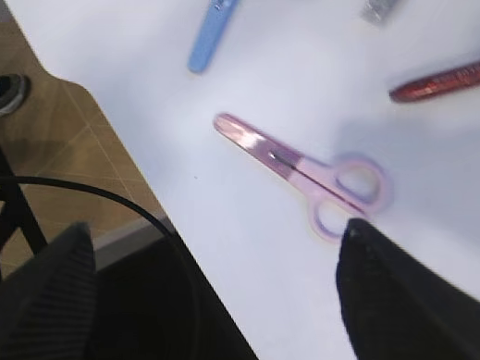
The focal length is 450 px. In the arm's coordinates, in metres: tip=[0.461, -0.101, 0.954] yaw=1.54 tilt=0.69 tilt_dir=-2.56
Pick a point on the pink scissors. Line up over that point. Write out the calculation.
Pink scissors: pixel (309, 176)
Where the gripper would land: (327, 209)
Gap right in the image ≈ -0.011 m
Gap up in the image ≈ 0.021 m
Image right, in the arm's axes = (cos(yaw), sin(yaw)) = (cos(1.54), sin(1.54)) = (0.031, 1.000)
Image up, in the arm's axes = (-sin(yaw), cos(yaw)) = (-1.000, 0.031)
Move = gap right × image right + gap up × image up = -0.011 × (0.031, 1.000) + 0.021 × (-1.000, 0.031) = (-0.021, -0.010) m
Goal = tip + move = (0.461, -0.101) + (-0.021, -0.010) = (0.440, -0.111) m
Distance to move = √((-0.021)² + (-0.010)²) = 0.023 m
Already lined up (within 0.02 m)? 0.023 ≥ 0.02, so no
